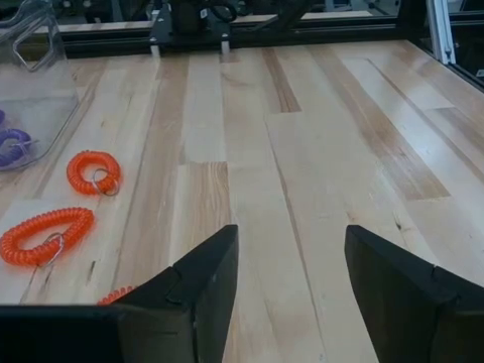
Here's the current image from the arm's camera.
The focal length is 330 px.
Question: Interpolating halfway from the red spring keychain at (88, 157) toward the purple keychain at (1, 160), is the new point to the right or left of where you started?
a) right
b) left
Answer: b

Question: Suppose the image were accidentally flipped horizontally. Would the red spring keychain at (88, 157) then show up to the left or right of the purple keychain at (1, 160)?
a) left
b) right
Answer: a

